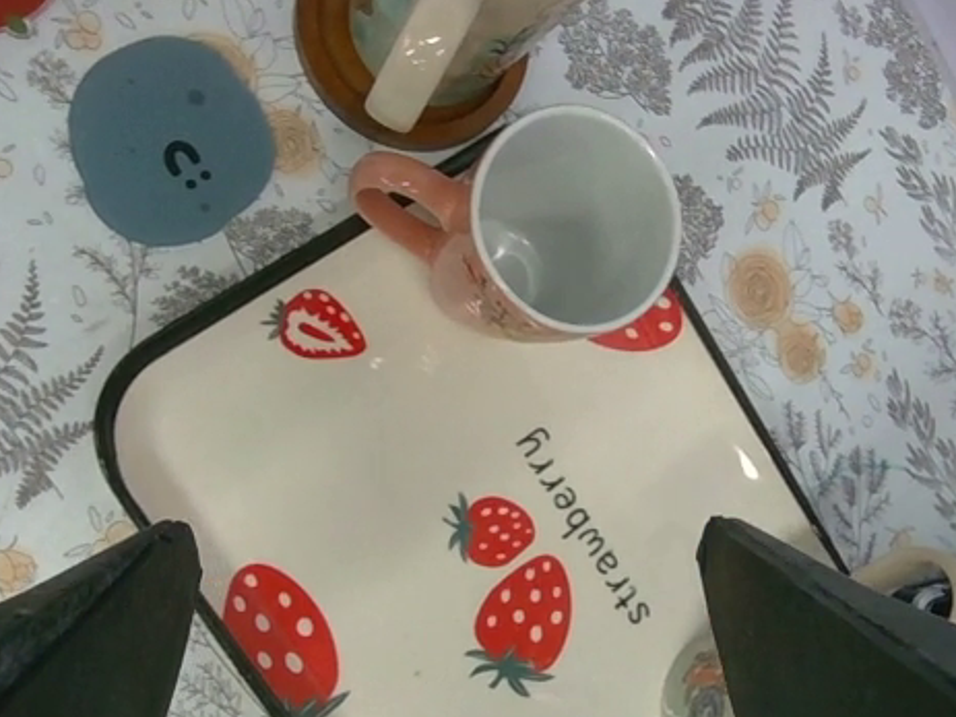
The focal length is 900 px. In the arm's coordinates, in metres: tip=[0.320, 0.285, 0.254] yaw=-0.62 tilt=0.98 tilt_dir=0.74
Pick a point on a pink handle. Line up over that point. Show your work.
Pink handle: at (387, 174)
Spot straight below the gripper: (286, 510)
Gap right in the image ≈ 0.026 m
Gap up in the image ≈ 0.119 m
Image right, in the arm's axes = (cos(yaw), sin(yaw)) = (cos(-0.62), sin(-0.62)) = (0.814, -0.581)
Image up, in the arm's axes = (-sin(yaw), cos(yaw)) = (0.581, 0.814)
Move = gap right × image right + gap up × image up = 0.026 × (0.814, -0.581) + 0.119 × (0.581, 0.814) = (0.090, 0.082) m
Target = tip + move = (0.320, 0.285) + (0.090, 0.082) = (0.410, 0.367) m
Length of the move = √(0.090² + 0.082²) = 0.122 m
Already lined up (within 0.02 m)? 0.122 ≥ 0.02, so no
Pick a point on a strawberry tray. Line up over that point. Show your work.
Strawberry tray: at (447, 488)
Spot straight below the gripper: (286, 510)
Gap right in the image ≈ 0.072 m
Gap up in the image ≈ 0.008 m
Image right, in the arm's axes = (cos(yaw), sin(yaw)) = (cos(-0.62), sin(-0.62)) = (0.814, -0.581)
Image up, in the arm's axes = (-sin(yaw), cos(yaw)) = (0.581, 0.814)
Move = gap right × image right + gap up × image up = 0.072 × (0.814, -0.581) + 0.008 × (0.581, 0.814) = (0.063, -0.035) m
Target = tip + move = (0.320, 0.285) + (0.063, -0.035) = (0.383, 0.250) m
Length of the move = √(0.063² + (-0.035)²) = 0.072 m
Already lined up (within 0.02 m)? 0.072 ≥ 0.02, so no
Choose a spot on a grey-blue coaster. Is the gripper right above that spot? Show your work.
Grey-blue coaster: at (168, 122)
Spot straight below the gripper: (286, 510)
Gap right in the image ≈ -0.051 m
Gap up in the image ≈ 0.164 m
Image right, in the arm's axes = (cos(yaw), sin(yaw)) = (cos(-0.62), sin(-0.62)) = (0.814, -0.581)
Image up, in the arm's axes = (-sin(yaw), cos(yaw)) = (0.581, 0.814)
Move = gap right × image right + gap up × image up = -0.051 × (0.814, -0.581) + 0.164 × (0.581, 0.814) = (0.054, 0.163) m
Target = tip + move = (0.320, 0.285) + (0.054, 0.163) = (0.374, 0.448) m
Length of the move = √(0.054² + 0.163²) = 0.172 m
Lined up (within 0.02 m)? 0.172 ≥ 0.02, so no
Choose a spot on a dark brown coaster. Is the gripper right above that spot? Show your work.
Dark brown coaster: at (447, 127)
Spot straight below the gripper: (286, 510)
Gap right in the image ≈ 0.070 m
Gap up in the image ≈ 0.172 m
Image right, in the arm's axes = (cos(yaw), sin(yaw)) = (cos(-0.62), sin(-0.62)) = (0.814, -0.581)
Image up, in the arm's axes = (-sin(yaw), cos(yaw)) = (0.581, 0.814)
Move = gap right × image right + gap up × image up = 0.070 × (0.814, -0.581) + 0.172 × (0.581, 0.814) = (0.157, 0.099) m
Target = tip + move = (0.320, 0.285) + (0.157, 0.099) = (0.477, 0.384) m
Length of the move = √(0.157² + 0.099²) = 0.186 m
Lined up (within 0.02 m)? 0.186 ≥ 0.02, so no
